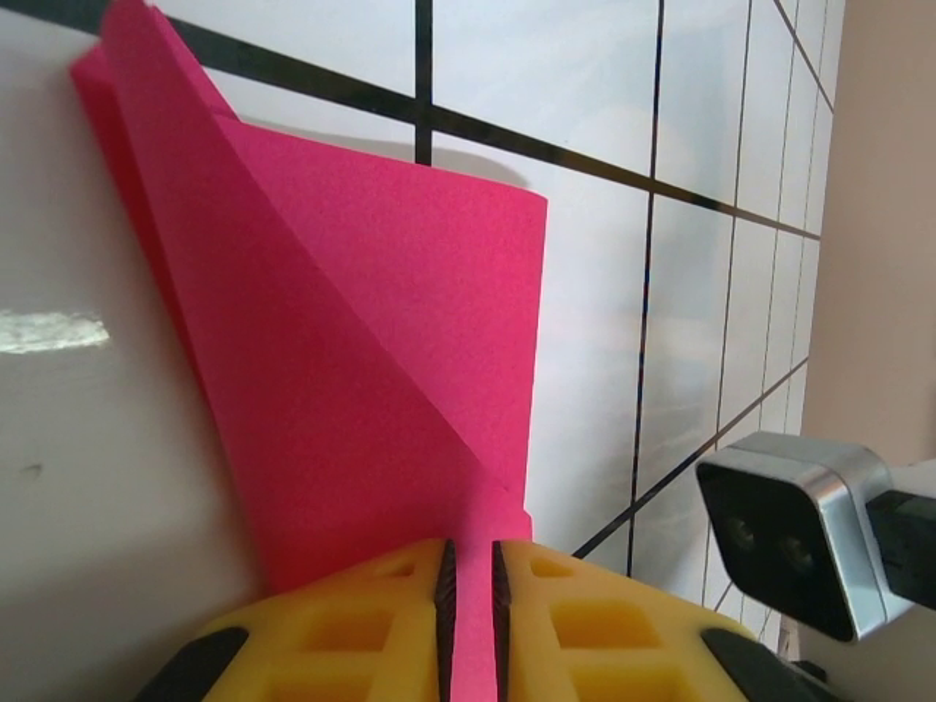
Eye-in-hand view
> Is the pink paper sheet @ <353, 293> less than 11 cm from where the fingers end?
Yes
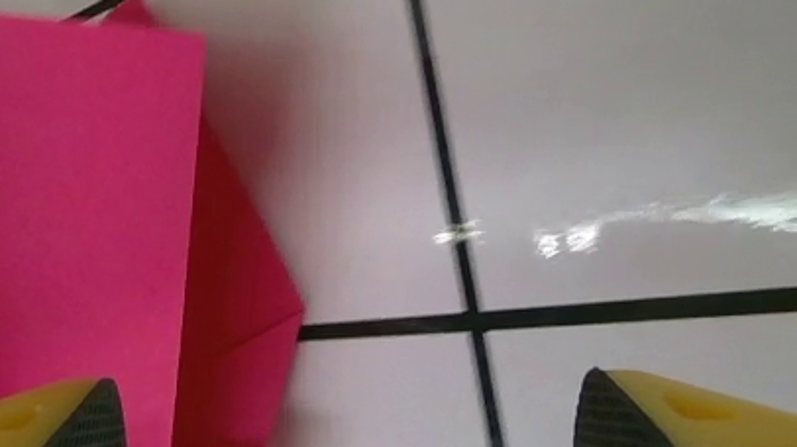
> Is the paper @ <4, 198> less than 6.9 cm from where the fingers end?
No
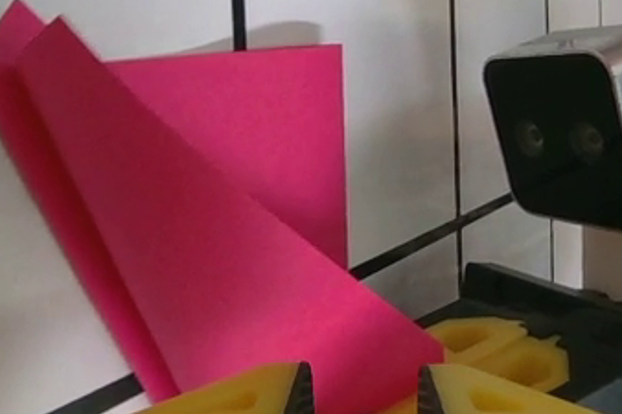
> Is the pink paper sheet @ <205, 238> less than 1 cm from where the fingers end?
No
